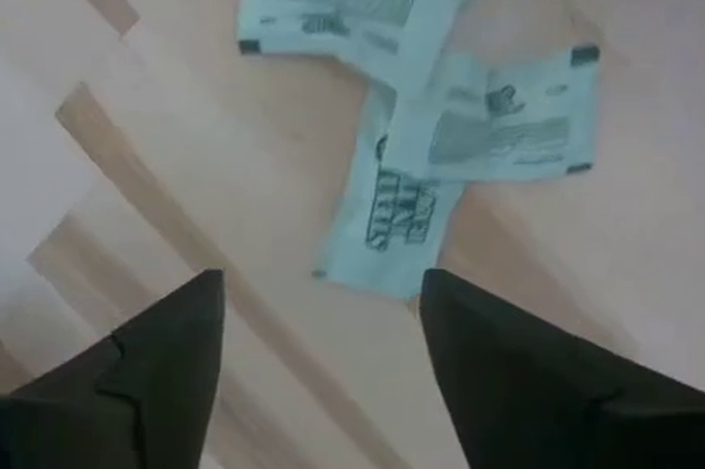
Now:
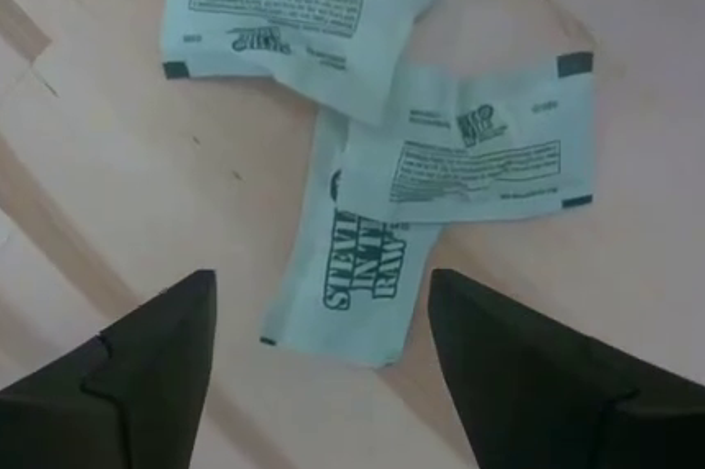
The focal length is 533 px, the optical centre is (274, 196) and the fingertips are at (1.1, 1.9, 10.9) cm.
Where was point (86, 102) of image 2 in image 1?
[170, 72]
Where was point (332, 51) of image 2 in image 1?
[386, 36]
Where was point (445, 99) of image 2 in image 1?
[477, 79]
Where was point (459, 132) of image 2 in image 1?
[487, 107]
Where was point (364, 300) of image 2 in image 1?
[399, 243]
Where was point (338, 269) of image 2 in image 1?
[379, 217]
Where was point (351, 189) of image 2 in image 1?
[396, 151]
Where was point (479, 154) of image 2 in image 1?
[501, 126]
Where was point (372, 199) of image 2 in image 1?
[413, 160]
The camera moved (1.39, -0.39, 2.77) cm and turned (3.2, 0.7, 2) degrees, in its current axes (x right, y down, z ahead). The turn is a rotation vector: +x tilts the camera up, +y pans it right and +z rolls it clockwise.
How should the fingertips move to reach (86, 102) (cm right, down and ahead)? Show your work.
In image 1: (170, 72)
Lens distortion: small
Corrected for the turn = (170, 72) rotated by (-3.2, -0.7, -2) degrees = (161, 107)
Parallax in x = 161 − 86 = 75 px
Pixels from centre = 161 − 274 = -113 px
Depth = (focal length × move right − pixels from centre × move ahead) ÷ parallax = (533 × 1.39 − (-113) × 2.77) ÷ 75 = (740.87 − (-313.01)) ÷ 75 = 1053.88 ÷ 75 = 14.1 cm
Right of the camera = (x − centre x) × depth ÷ focal length = (86 − 274) × 14.1 ÷ 533 = -5.0 cm
Down from the camera = (y − centre y) × depth ÷ focal length = (102 − 196) × 14.1 ÷ 533 = -2.5 cm
From the fingertips = (right, down, depth) − fingertips = (-5.0, -2.5, 14.1) − (1.1, 1.9, 10.9) = (-6.1, -4.4, 3.2) cm
Between the fingers? no
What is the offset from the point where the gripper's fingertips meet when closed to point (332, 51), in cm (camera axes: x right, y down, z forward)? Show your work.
In image 1: (386, 36)
Lens distortion: small
Corrected for the turn = (386, 36) rotated by (-3.2, -0.7, -2) degrees = (373, 65)
Parallax in x = 373 − 332 = 41 px
Pixels from centre = 373 − 274 = 99 px
Depth = (focal length × move right − pixels from centre × move ahead) ÷ parallax = (533 × 1.39 − 99 × 2.77) ÷ 41 = (740.87 − 274.23) ÷ 41 = 466.64 ÷ 41 = 11.4 cm
Right of the camera = (x − centre x) × depth ÷ focal length = (332 − 274) × 11.4 ÷ 533 = 1.2 cm
Down from the camera = (y − centre y) × depth ÷ focal length = (51 − 196) × 11.4 ÷ 533 = -3.1 cm
From the fingertips = (right, down, depth) − fingertips = (1.2, -3.1, 11.4) − (1.1, 1.9, 10.9) = (0.1, -5.0, 0.5) cm
Between the fingers? no
